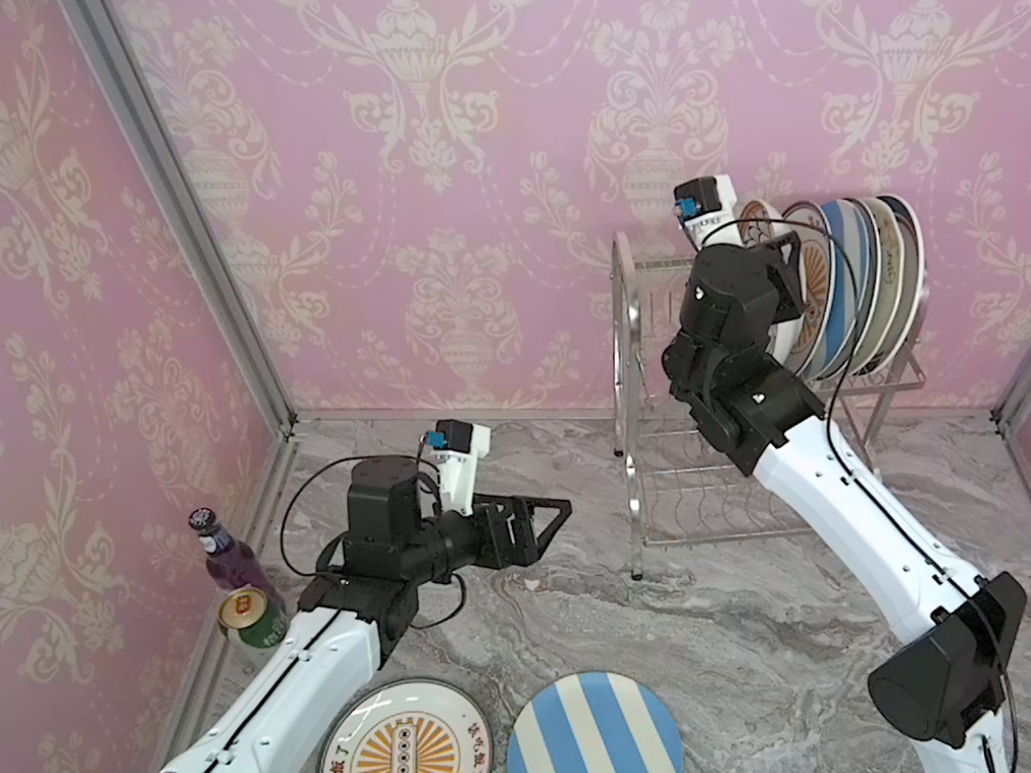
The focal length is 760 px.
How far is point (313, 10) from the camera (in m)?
0.816
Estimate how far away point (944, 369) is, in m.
1.210
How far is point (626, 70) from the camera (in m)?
0.862
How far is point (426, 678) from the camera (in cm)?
94.1
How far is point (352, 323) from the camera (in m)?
1.136
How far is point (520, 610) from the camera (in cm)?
101.3
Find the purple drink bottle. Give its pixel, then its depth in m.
(232, 563), 0.893 m
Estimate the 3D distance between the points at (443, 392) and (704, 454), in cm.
43.8
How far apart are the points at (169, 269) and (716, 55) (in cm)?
72.6
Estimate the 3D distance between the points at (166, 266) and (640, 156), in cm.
61.7
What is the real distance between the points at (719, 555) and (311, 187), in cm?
72.8
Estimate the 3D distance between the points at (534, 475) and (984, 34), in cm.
78.3
